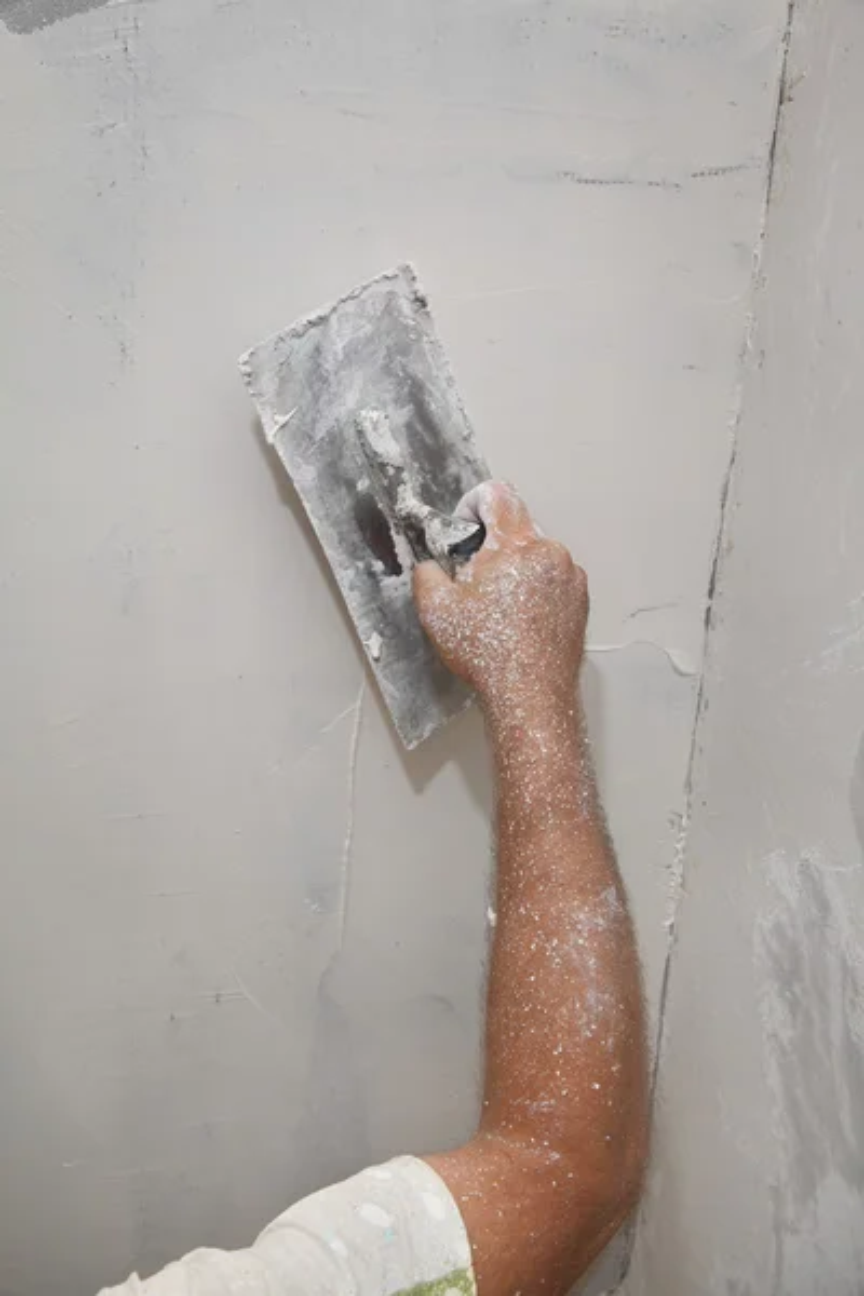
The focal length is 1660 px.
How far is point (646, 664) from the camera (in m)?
1.07
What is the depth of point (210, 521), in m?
0.98
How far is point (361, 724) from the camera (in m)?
1.03
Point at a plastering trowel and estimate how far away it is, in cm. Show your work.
Location: (379, 469)
Opposite edges: (344, 297), (426, 733)
Apparent size = sqrt((426 - 344)**2 + (733 - 297)**2) = 444 px
True size ~ 26.0 cm
Depth = focal length * true size / apparent size = 1660 * 26.0 / 444 = 97.2 cm
